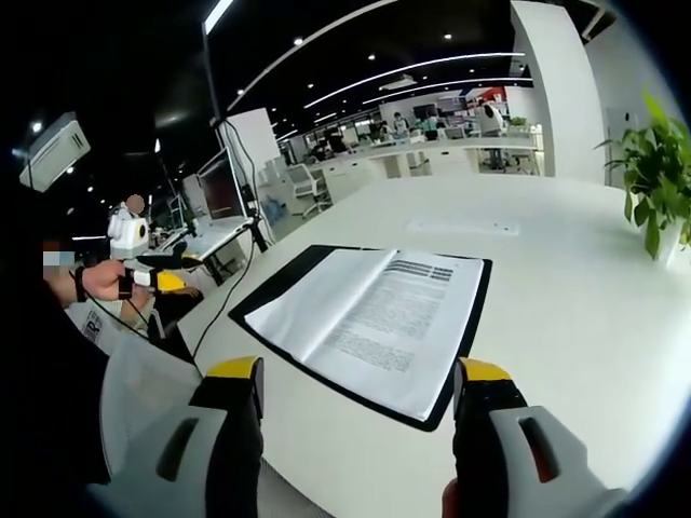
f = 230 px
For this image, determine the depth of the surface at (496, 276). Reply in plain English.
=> That's 335 millimeters.
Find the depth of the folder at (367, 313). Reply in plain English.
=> Roughly 346 millimeters from the viewpoint.
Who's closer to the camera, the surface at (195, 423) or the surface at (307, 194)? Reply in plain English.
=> The surface at (195, 423) is in front.
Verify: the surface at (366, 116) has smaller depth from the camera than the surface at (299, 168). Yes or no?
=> no
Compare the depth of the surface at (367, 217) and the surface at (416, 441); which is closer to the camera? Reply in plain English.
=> Pretty sure it's the surface at (416, 441).
